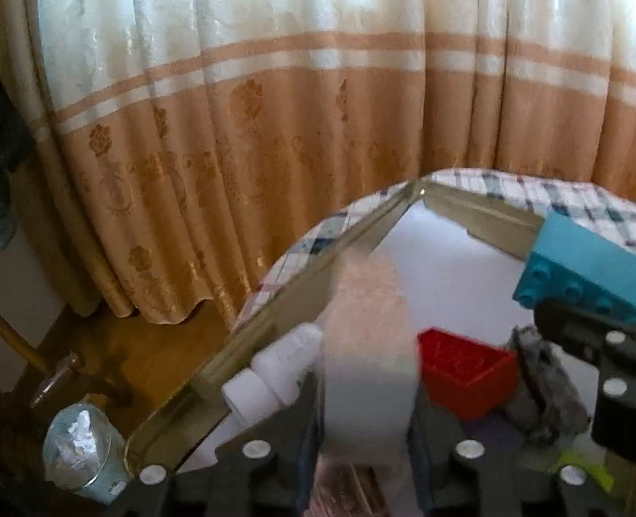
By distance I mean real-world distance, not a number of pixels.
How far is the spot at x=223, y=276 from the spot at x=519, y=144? 715mm.
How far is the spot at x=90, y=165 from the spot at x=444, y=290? 843mm.
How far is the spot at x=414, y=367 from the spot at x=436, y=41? 555mm.
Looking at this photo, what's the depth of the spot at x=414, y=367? 84mm.
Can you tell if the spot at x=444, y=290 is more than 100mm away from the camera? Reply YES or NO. YES.
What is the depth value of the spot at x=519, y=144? 495mm.
